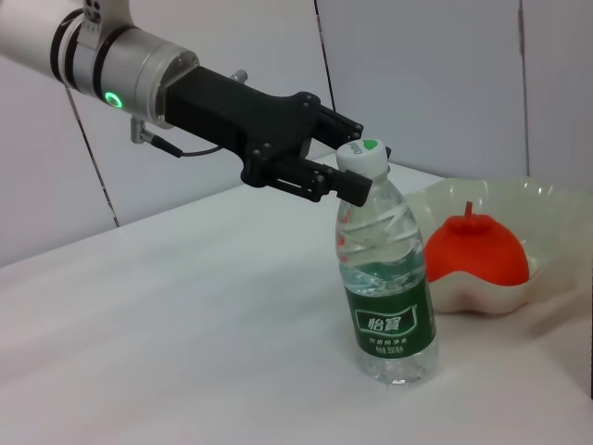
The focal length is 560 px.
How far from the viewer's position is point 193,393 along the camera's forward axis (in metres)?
0.454

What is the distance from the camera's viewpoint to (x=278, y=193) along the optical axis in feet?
2.828

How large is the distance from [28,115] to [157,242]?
0.243 m

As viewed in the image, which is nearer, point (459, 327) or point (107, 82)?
point (107, 82)

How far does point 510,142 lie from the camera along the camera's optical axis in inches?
26.33

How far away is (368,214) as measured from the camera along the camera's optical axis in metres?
0.372

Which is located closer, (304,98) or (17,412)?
(304,98)

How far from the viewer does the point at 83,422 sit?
44.9 centimetres

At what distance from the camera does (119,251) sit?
2.509ft

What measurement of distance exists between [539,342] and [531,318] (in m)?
0.033

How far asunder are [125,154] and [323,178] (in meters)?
0.569

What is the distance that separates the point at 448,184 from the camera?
0.606 m

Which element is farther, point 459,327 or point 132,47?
point 459,327

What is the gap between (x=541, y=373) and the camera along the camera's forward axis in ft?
1.308

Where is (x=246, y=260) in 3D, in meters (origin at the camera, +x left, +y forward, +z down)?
(0.068, 0.664, 0.043)

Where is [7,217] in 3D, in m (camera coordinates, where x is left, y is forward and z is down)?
(0.410, 0.788, -0.009)

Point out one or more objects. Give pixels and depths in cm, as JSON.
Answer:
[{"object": "orange", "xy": [476, 255], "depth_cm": 46.2}, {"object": "plate", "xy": [528, 199], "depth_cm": 56.5}]

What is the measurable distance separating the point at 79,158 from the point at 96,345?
0.356 m
